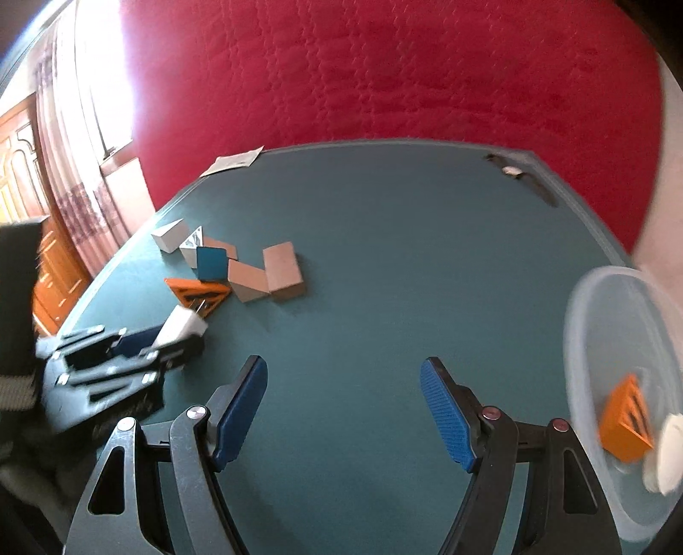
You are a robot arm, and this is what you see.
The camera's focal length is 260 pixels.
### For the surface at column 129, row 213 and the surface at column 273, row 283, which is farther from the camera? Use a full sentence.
Measured from the camera, the farther of the surface at column 129, row 213 and the surface at column 273, row 283 is the surface at column 129, row 213.

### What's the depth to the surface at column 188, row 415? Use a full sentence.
From the lens, the surface at column 188, row 415 is about 2.6 inches away.

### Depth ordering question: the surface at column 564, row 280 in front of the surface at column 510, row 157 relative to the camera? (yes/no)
yes

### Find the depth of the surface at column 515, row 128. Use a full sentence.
The depth of the surface at column 515, row 128 is 15.9 inches.

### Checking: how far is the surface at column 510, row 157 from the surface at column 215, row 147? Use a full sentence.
The surface at column 510, row 157 and the surface at column 215, row 147 sit about 28.8 inches from each other.

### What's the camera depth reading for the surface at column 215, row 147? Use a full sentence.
Looking through the camera, the surface at column 215, row 147 is about 23.8 inches away.

